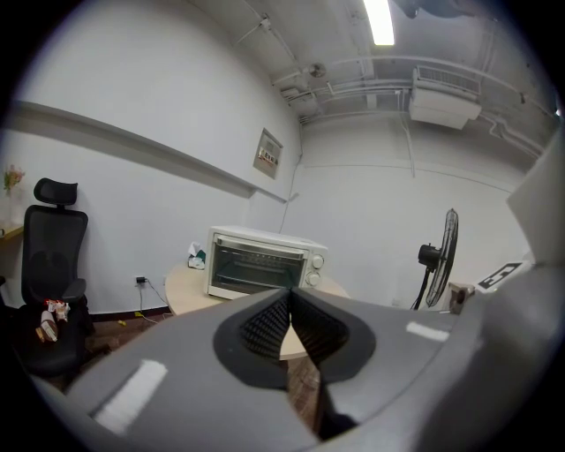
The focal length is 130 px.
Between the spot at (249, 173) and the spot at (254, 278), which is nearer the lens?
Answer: The spot at (254, 278)
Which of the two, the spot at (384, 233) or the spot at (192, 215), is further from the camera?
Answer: The spot at (384, 233)
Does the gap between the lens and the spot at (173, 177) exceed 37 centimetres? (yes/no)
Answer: Yes
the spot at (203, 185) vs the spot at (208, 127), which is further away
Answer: The spot at (203, 185)
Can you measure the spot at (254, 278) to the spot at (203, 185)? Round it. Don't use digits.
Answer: One hundred five centimetres
